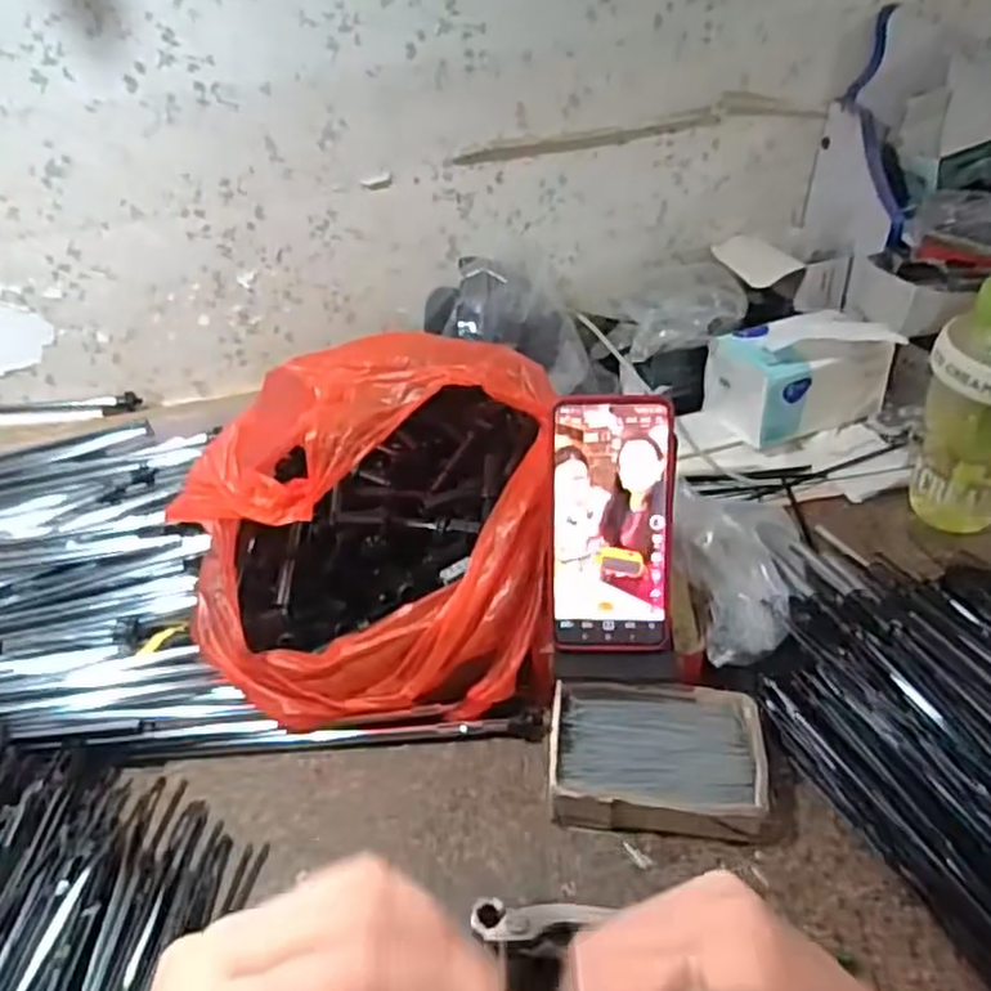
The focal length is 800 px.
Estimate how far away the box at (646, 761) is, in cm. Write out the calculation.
Edge pixels: (548, 747), (769, 770)
Physical size across the line of sight: about 14.1 cm
Size in pixels = sqrt((769 - 548)^2 + (770 - 747)^2) = 222 px
Distance from the camera = focal length * physical size / size in pixels = 800 * 14.1 / 222 = 50.8 cm
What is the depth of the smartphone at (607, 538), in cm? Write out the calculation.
Edge pixels: (614, 396), (614, 651)
Physical size across the line of sight: about 16.3 cm
Size in pixels = 651 - 396 = 255 px
Distance from the camera = focal length * physical size / size in pixels = 800 * 16.3 / 255 = 51.1 cm
